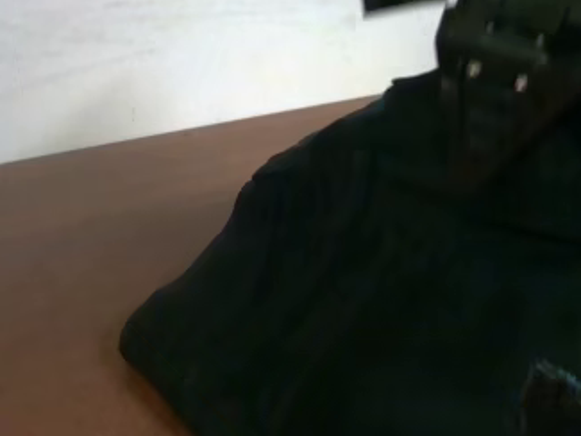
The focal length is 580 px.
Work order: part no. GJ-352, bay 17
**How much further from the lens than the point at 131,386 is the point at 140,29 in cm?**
Approximately 24.1 centimetres

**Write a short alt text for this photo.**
A dark piece of fabric lies on a brown surface beside a white wall, with part of a gripper in view.

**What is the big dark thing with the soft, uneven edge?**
It looks like a piece of dark cloth, perhaps a garment.

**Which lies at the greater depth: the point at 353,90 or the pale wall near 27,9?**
The point at 353,90

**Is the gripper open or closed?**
It's hard to tell, because only a dark, blurry part of the gripper is in view.

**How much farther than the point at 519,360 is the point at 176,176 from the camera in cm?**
Approximately 27.3 centimetres

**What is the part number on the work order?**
The part number is GJ-352.

